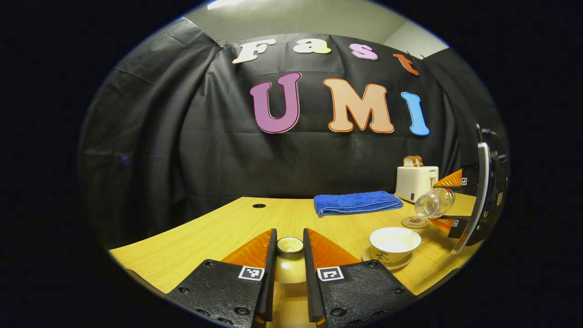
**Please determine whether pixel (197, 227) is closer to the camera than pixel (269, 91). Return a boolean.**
True

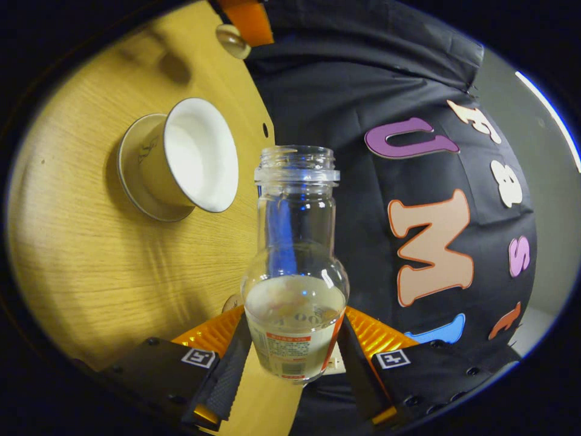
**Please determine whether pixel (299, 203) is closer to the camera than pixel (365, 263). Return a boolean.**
True

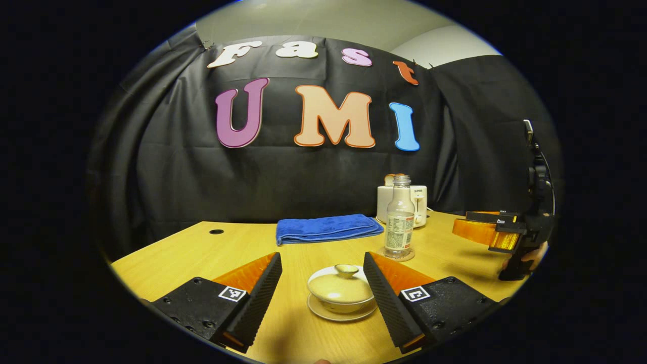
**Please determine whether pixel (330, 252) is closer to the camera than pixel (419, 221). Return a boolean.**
True

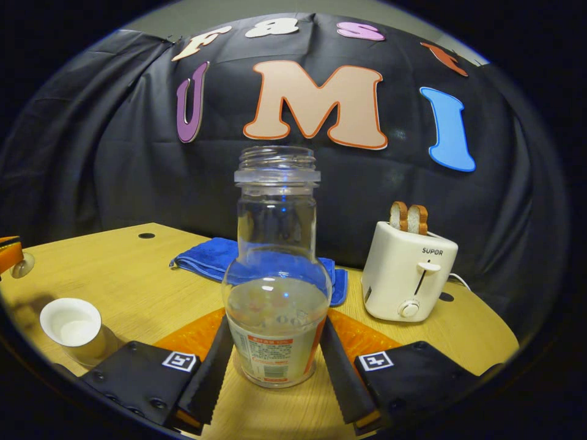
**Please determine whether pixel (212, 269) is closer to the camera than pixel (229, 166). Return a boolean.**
True

